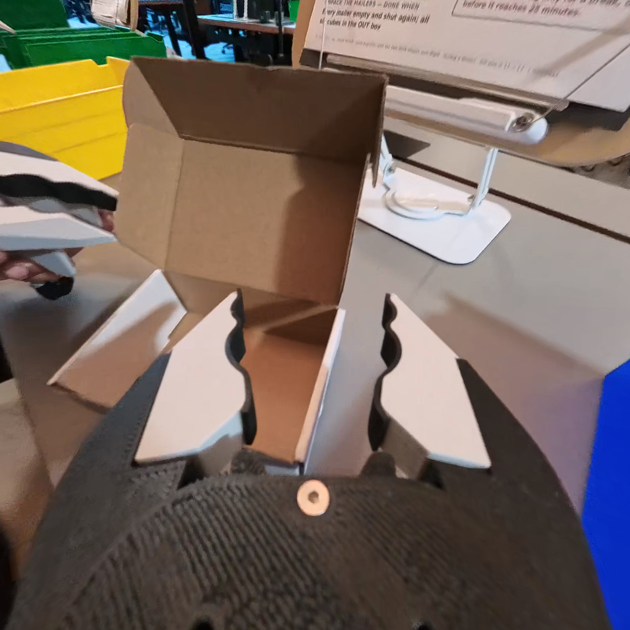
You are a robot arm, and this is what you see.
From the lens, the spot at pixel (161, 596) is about 3.9 cm away.
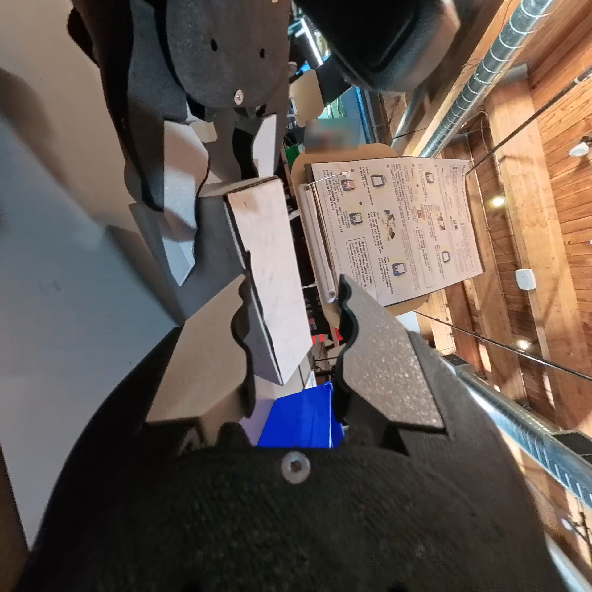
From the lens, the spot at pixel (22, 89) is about 14.6 cm away.
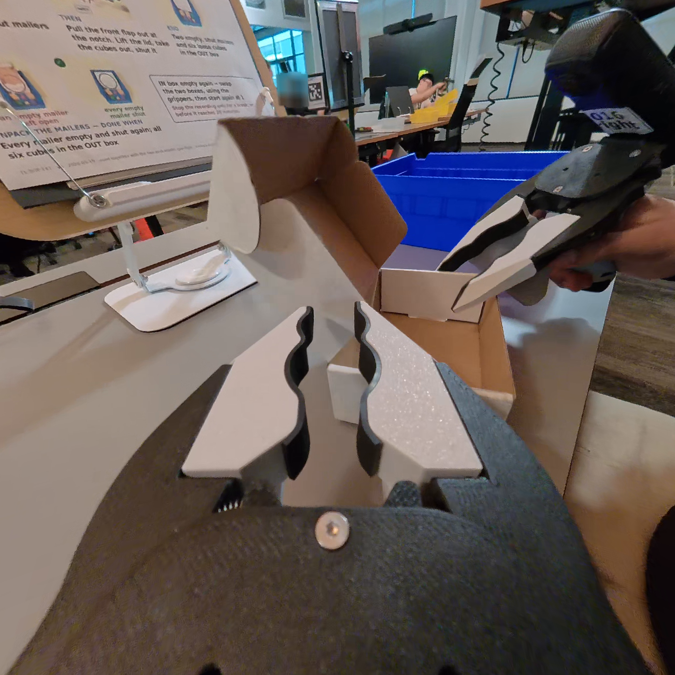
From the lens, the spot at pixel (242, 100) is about 32.8 cm away.
